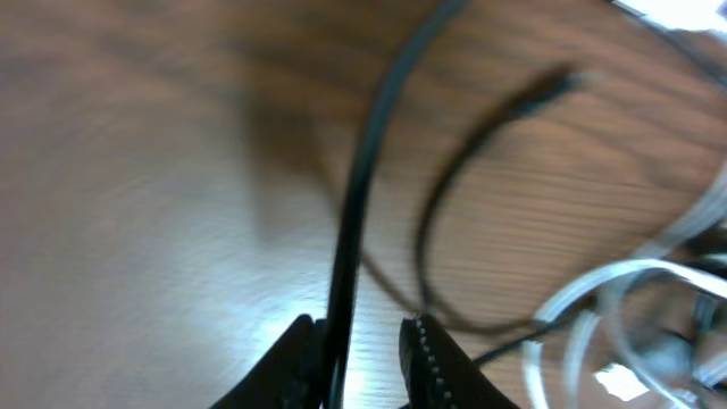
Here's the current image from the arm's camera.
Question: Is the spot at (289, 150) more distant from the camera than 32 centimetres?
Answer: nope

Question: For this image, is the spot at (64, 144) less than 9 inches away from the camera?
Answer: yep

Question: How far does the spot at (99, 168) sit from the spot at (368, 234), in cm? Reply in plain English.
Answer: The spot at (368, 234) and the spot at (99, 168) sit about 9.7 centimetres from each other.

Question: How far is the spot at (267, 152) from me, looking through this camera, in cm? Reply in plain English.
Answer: Measured from the camera, the spot at (267, 152) is 13.2 centimetres away.

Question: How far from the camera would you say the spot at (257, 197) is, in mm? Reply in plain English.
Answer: Seen from the camera, the spot at (257, 197) lies at a depth of 135 millimetres.

